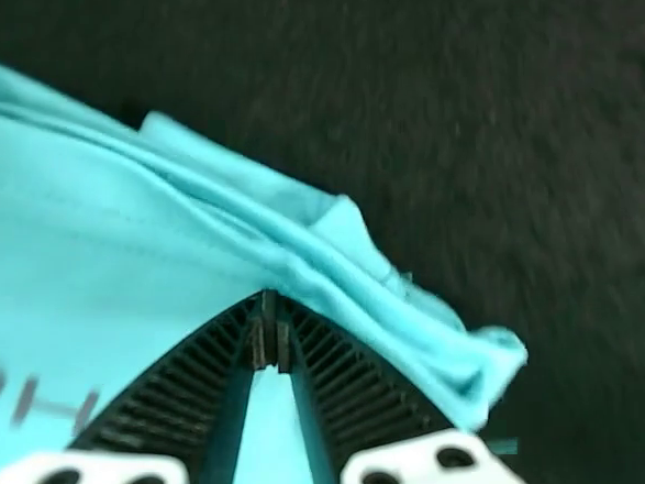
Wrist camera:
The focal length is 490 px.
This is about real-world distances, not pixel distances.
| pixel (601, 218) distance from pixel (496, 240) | 3 cm. |
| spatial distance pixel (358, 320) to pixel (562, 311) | 6 cm. |
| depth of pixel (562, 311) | 15 cm. |
